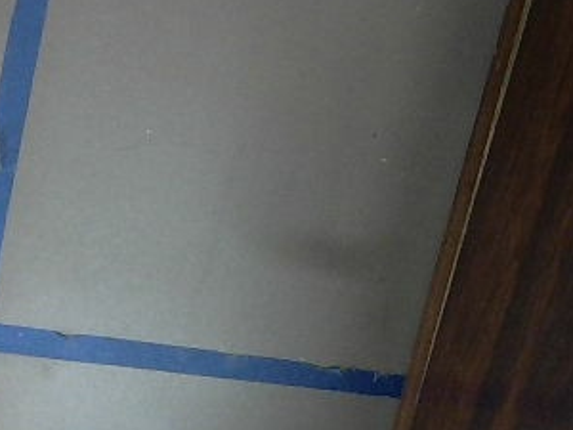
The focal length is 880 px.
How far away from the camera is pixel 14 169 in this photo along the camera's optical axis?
28.1 centimetres

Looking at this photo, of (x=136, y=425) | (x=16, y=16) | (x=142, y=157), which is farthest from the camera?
(x=136, y=425)

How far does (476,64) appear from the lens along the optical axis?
316 mm

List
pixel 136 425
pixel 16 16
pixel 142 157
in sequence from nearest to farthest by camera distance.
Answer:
pixel 16 16
pixel 142 157
pixel 136 425

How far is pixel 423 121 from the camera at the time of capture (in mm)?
316

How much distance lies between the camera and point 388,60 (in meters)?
0.31

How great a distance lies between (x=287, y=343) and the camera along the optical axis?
12.79 inches

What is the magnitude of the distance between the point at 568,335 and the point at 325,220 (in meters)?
0.10

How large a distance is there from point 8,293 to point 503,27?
0.19 meters

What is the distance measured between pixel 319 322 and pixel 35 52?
13.9 cm

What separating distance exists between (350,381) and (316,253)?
5.3cm

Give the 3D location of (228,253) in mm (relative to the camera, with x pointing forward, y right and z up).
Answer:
(309, -20, -13)

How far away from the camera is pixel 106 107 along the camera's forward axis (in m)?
0.28

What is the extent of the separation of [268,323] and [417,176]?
76mm

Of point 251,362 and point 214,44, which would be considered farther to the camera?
point 251,362

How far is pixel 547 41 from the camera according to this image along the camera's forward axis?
0.943 ft

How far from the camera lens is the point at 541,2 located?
0.963 feet

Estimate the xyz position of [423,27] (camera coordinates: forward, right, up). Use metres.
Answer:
(0.307, 0.048, 0.065)

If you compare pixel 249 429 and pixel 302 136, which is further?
pixel 249 429

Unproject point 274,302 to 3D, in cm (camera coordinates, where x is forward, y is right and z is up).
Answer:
(31.9, -0.5, -3.1)

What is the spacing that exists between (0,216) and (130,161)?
45 millimetres

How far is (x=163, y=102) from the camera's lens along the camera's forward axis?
0.29m

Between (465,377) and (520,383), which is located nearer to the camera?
(520,383)
